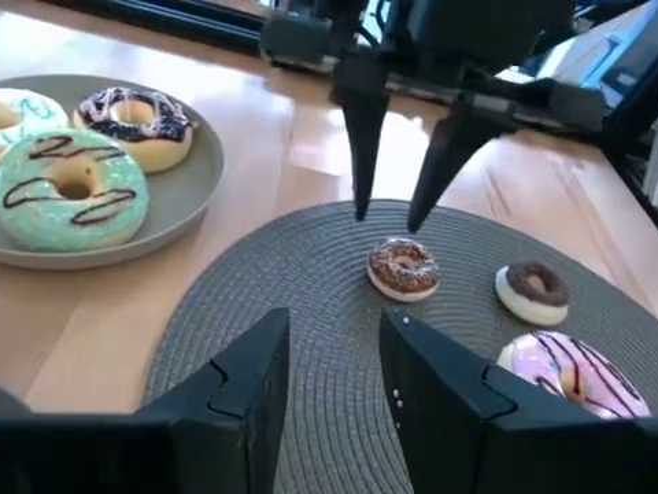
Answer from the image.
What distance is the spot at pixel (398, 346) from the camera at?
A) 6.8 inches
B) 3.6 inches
B
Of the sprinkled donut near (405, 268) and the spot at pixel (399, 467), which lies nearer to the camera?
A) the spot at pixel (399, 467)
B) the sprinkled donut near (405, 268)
A
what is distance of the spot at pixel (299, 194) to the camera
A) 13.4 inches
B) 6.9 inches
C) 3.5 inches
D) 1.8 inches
A
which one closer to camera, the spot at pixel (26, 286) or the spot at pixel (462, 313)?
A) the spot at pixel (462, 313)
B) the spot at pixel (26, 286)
B
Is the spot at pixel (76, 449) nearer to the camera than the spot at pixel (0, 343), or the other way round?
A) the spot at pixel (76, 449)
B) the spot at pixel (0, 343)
A
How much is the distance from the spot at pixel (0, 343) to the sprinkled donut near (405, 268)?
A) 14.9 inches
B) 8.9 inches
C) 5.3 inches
B
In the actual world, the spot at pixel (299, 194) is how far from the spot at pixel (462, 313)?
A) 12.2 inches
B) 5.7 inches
B
